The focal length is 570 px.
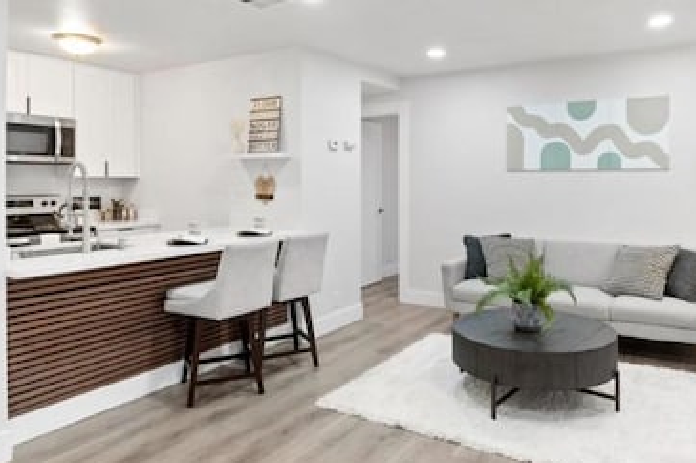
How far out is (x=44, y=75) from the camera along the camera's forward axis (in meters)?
5.24

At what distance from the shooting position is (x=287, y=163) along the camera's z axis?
4892 mm

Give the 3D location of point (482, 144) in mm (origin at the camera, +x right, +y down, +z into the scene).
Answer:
(1383, -897, 5694)

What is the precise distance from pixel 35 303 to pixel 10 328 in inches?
6.4

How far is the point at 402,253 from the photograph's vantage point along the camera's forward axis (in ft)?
20.6

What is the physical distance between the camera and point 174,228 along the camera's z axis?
5.81m

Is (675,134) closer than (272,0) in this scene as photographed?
No

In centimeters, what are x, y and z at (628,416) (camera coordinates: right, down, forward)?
(159, 103, 325)

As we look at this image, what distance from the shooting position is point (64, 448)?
3125 mm

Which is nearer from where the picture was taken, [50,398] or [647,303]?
[50,398]

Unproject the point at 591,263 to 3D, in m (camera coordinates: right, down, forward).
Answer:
(2.15, 0.27, 4.95)

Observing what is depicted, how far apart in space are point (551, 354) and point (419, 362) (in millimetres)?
1275

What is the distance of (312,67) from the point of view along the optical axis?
485 cm

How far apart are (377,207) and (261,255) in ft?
13.8

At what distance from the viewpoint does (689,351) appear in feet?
14.8

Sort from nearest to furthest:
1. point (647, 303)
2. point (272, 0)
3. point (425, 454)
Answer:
point (425, 454) < point (272, 0) < point (647, 303)

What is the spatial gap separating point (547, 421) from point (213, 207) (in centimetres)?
351

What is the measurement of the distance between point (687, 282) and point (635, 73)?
1.86 m

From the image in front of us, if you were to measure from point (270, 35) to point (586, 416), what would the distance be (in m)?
3.43

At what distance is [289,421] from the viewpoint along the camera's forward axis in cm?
337

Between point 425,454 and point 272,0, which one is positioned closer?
point 425,454

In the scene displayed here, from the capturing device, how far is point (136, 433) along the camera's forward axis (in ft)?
10.8

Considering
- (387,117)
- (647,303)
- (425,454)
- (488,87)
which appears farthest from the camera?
(387,117)
